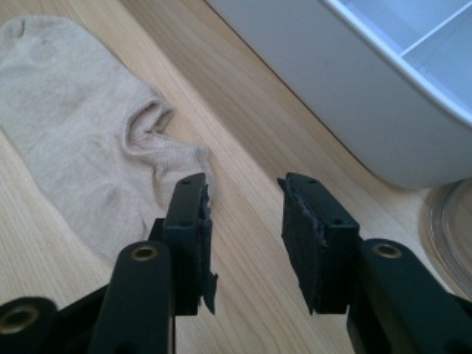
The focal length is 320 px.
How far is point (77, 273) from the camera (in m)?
0.17
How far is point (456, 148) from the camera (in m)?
0.11
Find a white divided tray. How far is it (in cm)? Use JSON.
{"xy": [406, 70], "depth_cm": 10.4}
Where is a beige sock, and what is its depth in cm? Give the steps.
Position in the image: (81, 117)
Opposite edges: (29, 168), (137, 78)
Size in pixels = sqrt((137 - 29)^2 + (168 - 78)^2) = 141 px
Actual size ≈ 8.4 cm
Depth = focal length * actual size / size in pixels = 320 * 8.4 / 141 = 19.1 cm
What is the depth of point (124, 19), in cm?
21.5
